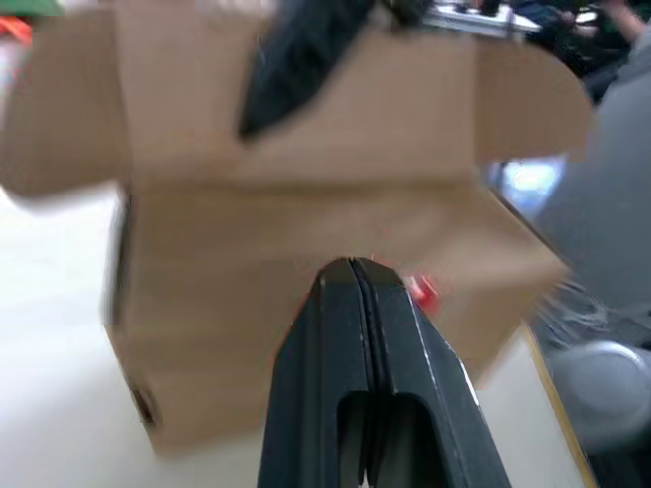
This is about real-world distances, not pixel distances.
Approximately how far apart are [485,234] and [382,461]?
124 millimetres

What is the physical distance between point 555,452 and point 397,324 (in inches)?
7.39

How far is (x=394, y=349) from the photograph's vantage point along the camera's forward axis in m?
0.06

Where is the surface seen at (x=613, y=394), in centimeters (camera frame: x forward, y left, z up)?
(40.6, -29.6, -15.3)

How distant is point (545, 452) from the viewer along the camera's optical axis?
19.4 centimetres

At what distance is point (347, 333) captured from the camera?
6.4 centimetres

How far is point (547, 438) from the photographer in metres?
0.20

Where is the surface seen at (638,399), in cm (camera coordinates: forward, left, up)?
(39.2, -31.0, -15.2)

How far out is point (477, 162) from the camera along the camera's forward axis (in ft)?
0.66

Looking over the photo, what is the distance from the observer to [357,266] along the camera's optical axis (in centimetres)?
8.4

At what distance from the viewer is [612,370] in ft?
1.37

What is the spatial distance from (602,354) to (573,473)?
1.012 ft

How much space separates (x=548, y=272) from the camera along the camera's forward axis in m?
0.15

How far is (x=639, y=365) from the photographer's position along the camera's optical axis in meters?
0.41

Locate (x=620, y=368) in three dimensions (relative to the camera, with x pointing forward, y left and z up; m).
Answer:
(0.415, -0.310, -0.129)

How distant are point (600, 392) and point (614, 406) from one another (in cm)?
1.7
